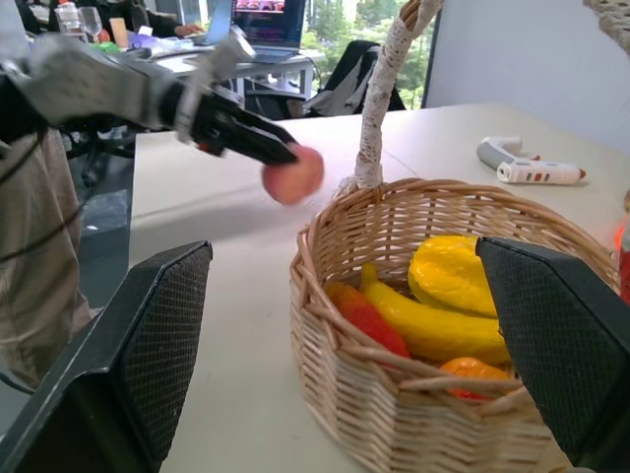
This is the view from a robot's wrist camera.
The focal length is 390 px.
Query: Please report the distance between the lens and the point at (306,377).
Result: Its depth is about 9 inches.
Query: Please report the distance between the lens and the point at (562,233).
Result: Its depth is about 10 inches.
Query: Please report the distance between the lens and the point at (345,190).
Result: Its depth is about 11 inches.
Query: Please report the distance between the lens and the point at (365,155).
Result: Its depth is about 11 inches.
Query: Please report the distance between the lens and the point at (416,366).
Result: Its depth is about 6 inches.
